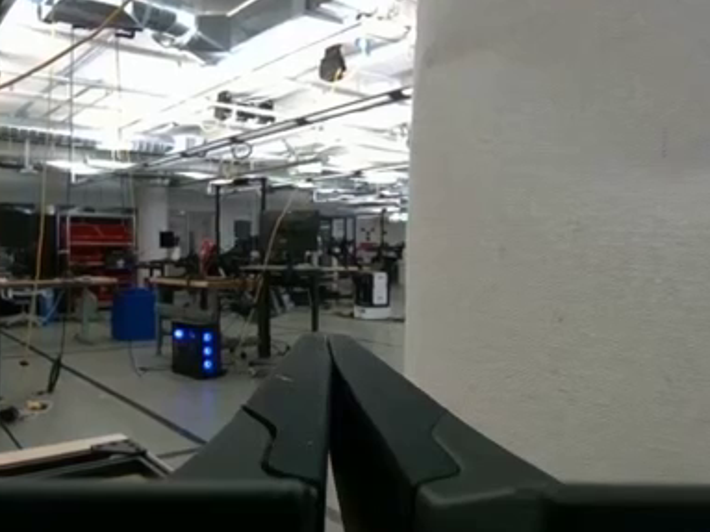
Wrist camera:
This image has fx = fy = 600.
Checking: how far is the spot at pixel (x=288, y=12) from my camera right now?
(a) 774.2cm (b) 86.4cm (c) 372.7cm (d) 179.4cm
(c)
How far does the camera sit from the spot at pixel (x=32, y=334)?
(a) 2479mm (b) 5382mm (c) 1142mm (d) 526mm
(b)
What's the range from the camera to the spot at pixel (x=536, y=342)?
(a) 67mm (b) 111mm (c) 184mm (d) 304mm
(c)
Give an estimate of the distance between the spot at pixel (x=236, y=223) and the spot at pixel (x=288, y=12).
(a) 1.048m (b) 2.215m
(b)
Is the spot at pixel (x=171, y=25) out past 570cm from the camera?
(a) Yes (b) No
(b)
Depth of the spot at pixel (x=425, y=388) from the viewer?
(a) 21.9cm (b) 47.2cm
(a)
